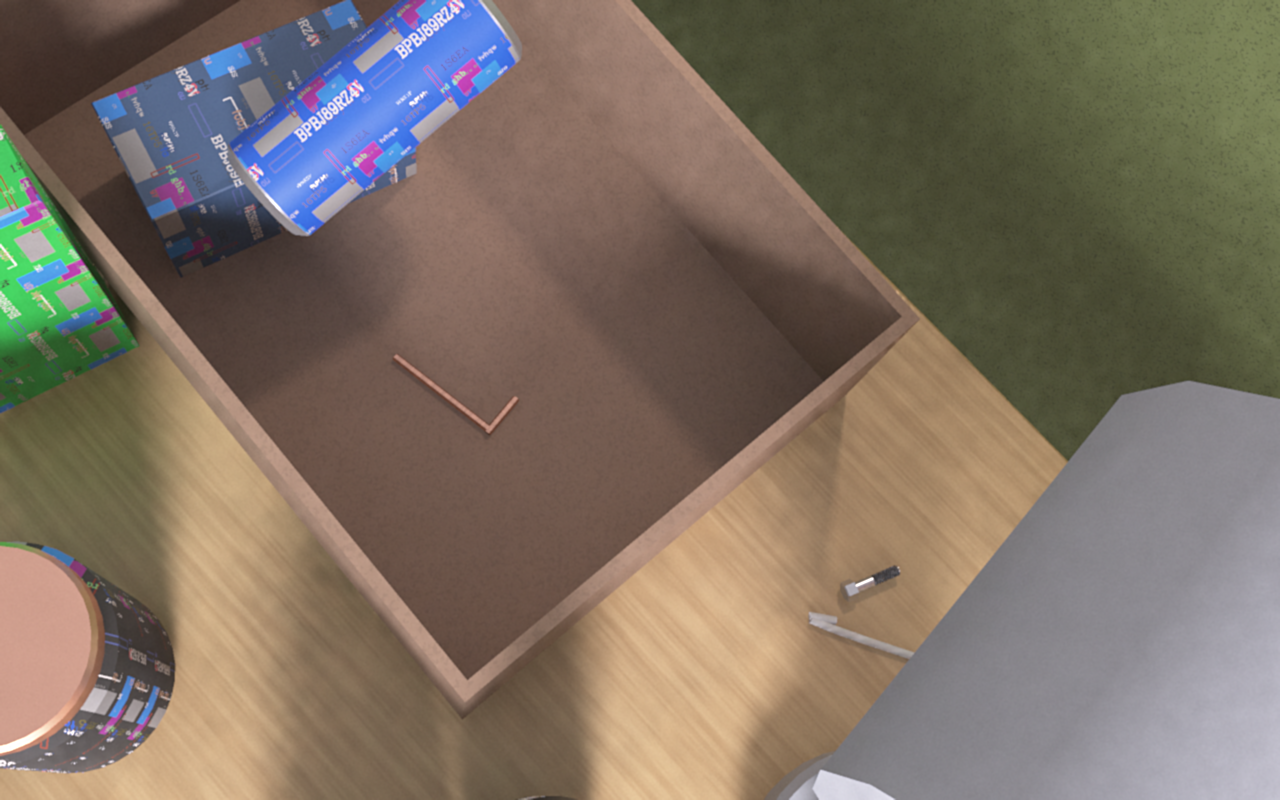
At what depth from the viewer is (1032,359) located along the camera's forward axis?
1.22m

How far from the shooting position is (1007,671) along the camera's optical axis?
9.74 inches

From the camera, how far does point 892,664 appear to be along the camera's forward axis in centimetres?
68.9

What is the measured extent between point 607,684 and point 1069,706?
44.9cm

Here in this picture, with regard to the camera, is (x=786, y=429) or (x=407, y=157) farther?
(x=407, y=157)

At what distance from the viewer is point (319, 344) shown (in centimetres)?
69.3

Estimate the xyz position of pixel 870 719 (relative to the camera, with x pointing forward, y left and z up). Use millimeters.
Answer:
(266, -45, -62)

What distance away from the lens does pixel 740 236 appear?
2.269ft

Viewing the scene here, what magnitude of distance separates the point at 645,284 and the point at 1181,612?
19.82 inches

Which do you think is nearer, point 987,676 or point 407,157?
point 987,676

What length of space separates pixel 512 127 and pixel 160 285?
20.2 centimetres

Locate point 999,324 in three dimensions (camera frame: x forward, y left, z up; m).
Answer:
(1.223, -0.322, 0.068)

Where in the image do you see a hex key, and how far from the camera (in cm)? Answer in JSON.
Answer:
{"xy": [454, 401], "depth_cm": 69.0}

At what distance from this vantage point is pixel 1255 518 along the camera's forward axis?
0.25m

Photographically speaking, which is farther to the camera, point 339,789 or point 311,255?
point 311,255

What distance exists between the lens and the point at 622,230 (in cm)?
73.3

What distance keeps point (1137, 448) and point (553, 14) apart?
49.9 centimetres

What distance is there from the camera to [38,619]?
507mm
